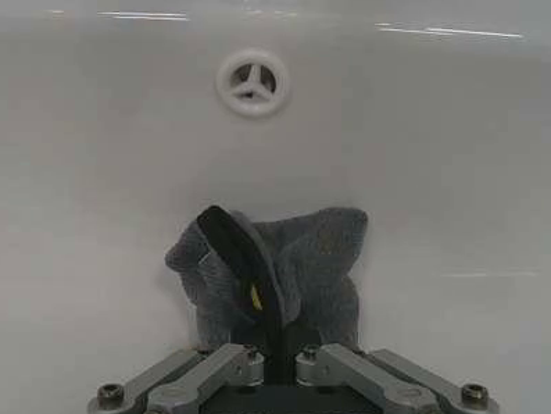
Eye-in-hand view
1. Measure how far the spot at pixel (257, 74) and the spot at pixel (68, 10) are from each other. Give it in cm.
7.9 cm
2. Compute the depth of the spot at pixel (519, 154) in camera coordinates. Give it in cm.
22.9 cm
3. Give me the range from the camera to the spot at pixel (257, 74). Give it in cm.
21.4 cm
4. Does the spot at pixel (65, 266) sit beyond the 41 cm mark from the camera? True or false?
false
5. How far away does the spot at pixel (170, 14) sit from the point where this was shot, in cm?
21.0 cm
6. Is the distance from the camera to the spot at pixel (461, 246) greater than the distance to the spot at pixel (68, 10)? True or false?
true
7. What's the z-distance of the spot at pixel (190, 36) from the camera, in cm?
21.1 cm
